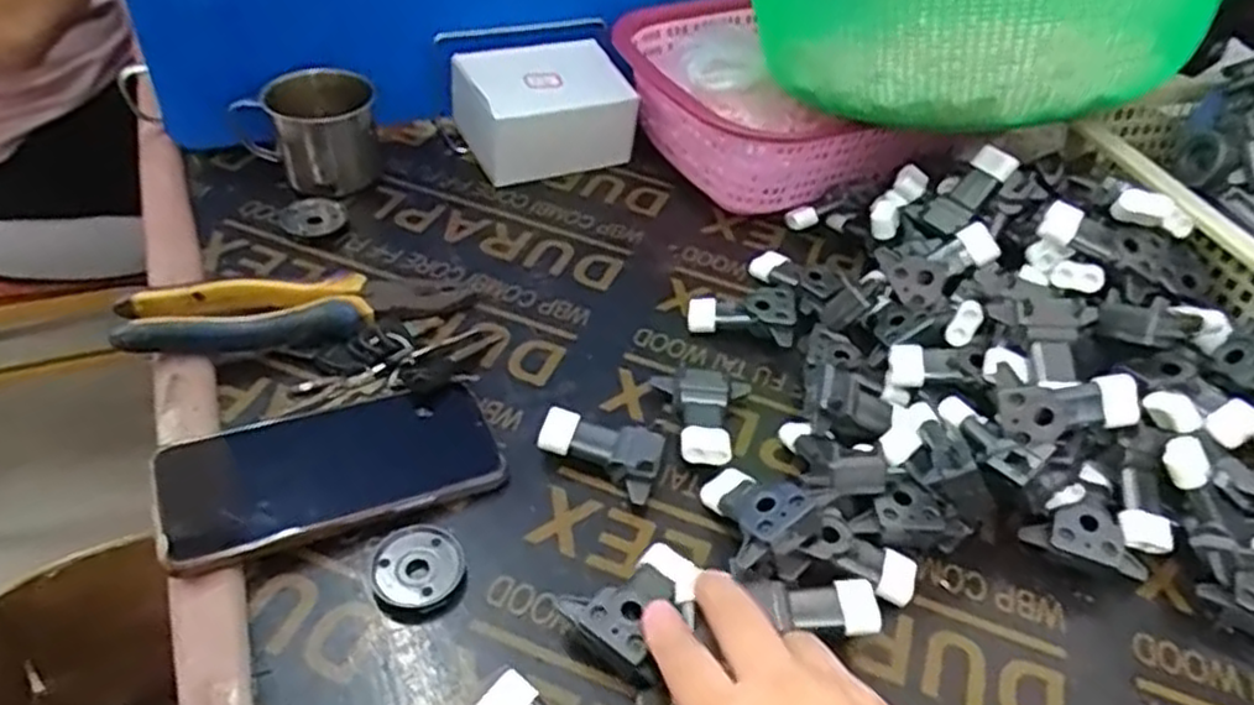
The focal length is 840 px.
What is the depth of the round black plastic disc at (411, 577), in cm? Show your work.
Opposite edges: (368, 573), (466, 573)
Actual span across the view ≈ 4.7 cm
Span in pixels = 466 - 368 = 98 px
Depth = focal length · actual span / span in pixels = 840 · 4.7 / 98 = 40.3 cm
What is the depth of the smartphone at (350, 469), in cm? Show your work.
Opposite edges: (155, 521), (489, 425)
Actual span across the view ≈ 17.7 cm
Span in pixels = √((489 - 155)² + (521 - 425)²) = 348 px
Depth = focal length · actual span / span in pixels = 840 · 17.7 / 348 = 42.7 cm
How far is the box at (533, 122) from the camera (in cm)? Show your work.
Opposite edges: (451, 106), (639, 106)
Actual span across the view ≈ 14.8 cm
Span in pixels = 639 - 451 = 188 px
Depth = focal length · actual span / span in pixels = 840 · 14.8 / 188 = 66.1 cm
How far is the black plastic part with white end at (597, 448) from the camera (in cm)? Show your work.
Opposite edges: (540, 426), (658, 474)
Actual span across the view ≈ 6.9 cm
Span in pixels = √((658 - 540)² + (474 - 426)²) = 127 px
Depth = focal length · actual span / span in pixels = 840 · 6.9 / 127 = 45.6 cm
